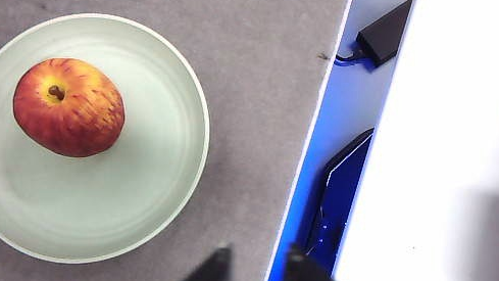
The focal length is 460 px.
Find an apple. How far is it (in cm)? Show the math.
Pixel: (68, 107)
Opposite edges: (20, 82), (119, 131)
Apparent size = sqrt((119 - 20)^2 + (131 - 82)^2) = 110 px
Actual size ≈ 7.3 cm
Depth = focal length * actual size / apparent size = 460 * 7.3 / 110 = 30.5 cm
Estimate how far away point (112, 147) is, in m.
0.381
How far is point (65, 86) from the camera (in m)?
0.306
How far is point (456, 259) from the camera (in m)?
0.359
